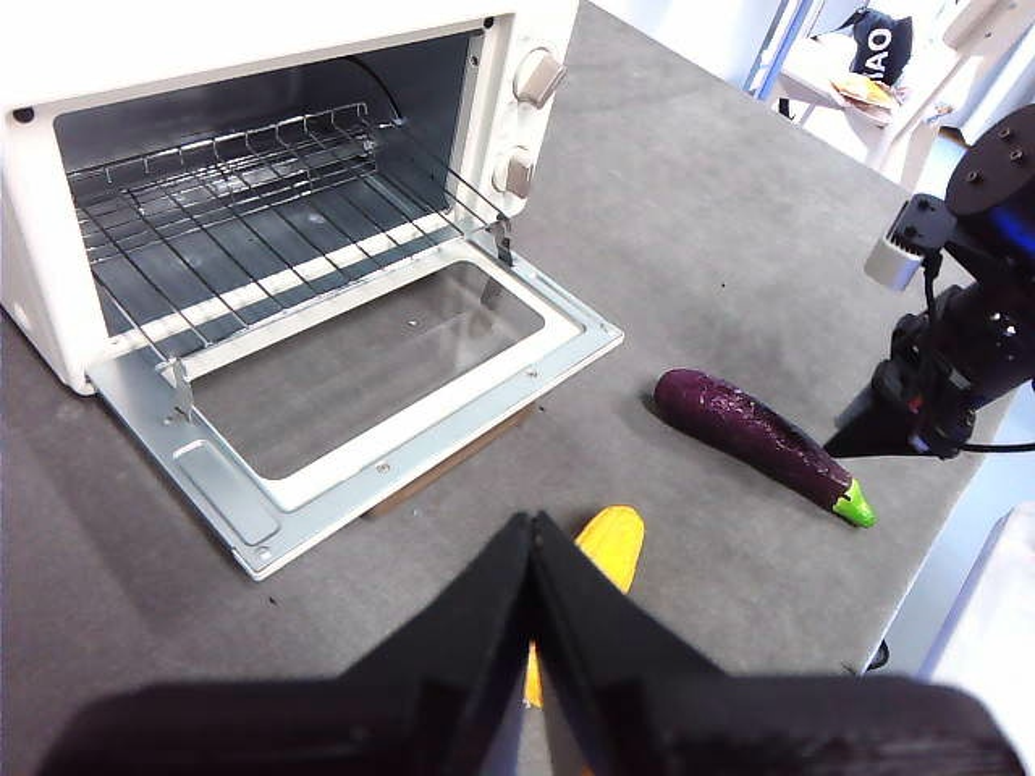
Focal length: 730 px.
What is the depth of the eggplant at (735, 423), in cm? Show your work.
True span ≈ 15.4 cm
Edge pixels: (658, 381), (861, 491)
Span in the image = sqrt((861 - 658)^2 + (491 - 381)^2) = 231 px
Distance from the camera = focal length * true span / span in the image = 730 * 15.4 / 231 = 48.7 cm
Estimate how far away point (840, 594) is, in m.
0.468
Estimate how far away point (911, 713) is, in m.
0.053
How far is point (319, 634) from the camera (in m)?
0.380
